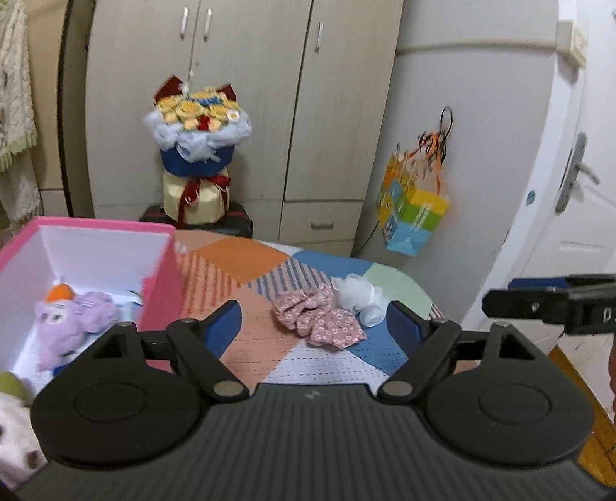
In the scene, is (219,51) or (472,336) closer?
(472,336)

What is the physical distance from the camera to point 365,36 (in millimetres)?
770

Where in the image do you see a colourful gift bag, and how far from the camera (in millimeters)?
[414, 208], 686 millimeters

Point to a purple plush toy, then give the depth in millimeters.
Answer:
[72, 324], 196 millimeters

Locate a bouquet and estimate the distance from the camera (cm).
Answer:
(195,154), 57.4 cm

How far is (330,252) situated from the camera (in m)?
1.240

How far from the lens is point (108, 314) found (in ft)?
0.777

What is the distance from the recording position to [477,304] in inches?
24.98

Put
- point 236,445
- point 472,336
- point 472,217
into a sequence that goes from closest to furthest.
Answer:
point 236,445
point 472,336
point 472,217

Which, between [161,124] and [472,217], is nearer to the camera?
[161,124]

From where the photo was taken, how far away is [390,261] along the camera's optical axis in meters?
1.019

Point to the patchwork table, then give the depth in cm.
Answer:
[245,254], 45.9 cm

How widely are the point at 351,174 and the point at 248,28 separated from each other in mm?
644

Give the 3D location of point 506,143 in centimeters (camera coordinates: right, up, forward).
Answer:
(45.0, 23.6, 50.5)

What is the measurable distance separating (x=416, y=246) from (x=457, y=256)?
120 millimetres

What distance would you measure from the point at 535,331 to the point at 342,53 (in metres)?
1.241

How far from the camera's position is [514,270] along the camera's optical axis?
0.593m

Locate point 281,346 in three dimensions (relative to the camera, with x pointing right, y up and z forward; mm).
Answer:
(-29, -106, 306)

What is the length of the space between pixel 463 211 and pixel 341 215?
1.837 feet

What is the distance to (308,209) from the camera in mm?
1084

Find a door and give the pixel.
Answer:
[582,177]

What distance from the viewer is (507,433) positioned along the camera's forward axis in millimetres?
39

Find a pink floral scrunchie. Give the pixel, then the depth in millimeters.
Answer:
(319, 318), 290 millimeters
